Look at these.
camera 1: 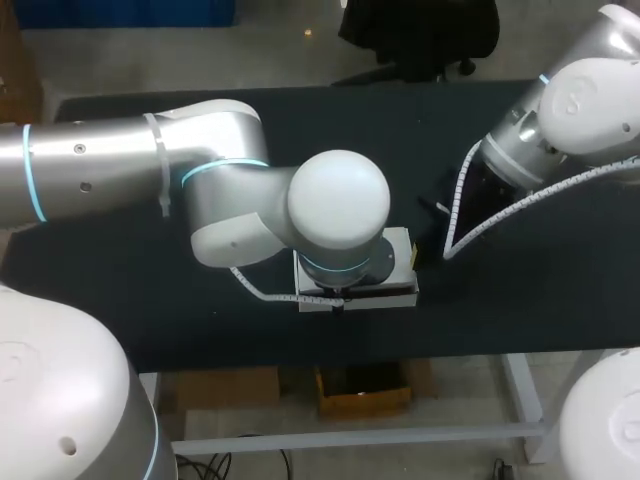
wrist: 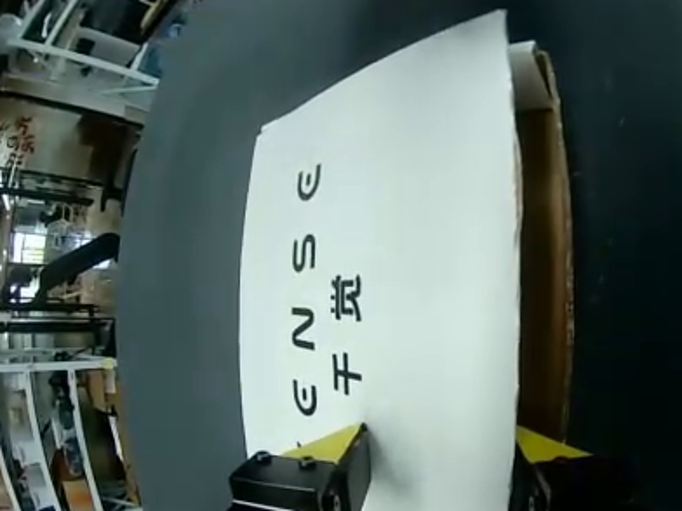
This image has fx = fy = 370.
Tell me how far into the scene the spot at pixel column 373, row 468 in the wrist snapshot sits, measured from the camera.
In camera coordinates, the spot at pixel column 373, row 468 in the wrist snapshot has a depth of 10.9 cm.
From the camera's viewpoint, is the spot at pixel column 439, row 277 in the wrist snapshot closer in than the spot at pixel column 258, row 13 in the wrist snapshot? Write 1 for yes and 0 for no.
1
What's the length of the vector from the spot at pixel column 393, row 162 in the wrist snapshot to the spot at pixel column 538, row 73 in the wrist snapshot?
Measured point to point, the spot at pixel column 393, row 162 in the wrist snapshot and the spot at pixel column 538, row 73 in the wrist snapshot are 5.8 cm apart.
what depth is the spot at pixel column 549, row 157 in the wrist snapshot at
Measured from the camera, the spot at pixel column 549, row 157 in the wrist snapshot is 10.8 cm away.
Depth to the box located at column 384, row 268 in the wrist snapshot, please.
The box located at column 384, row 268 in the wrist snapshot appears at a camera distance of 11.5 cm.
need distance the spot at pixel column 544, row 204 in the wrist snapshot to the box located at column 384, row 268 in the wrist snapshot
Straight-line distance, the spot at pixel column 544, row 204 in the wrist snapshot to the box located at column 384, row 268 in the wrist snapshot: 5.7 cm.
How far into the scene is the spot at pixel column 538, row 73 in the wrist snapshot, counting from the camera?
The camera is separated from the spot at pixel column 538, row 73 in the wrist snapshot by 9.9 cm.
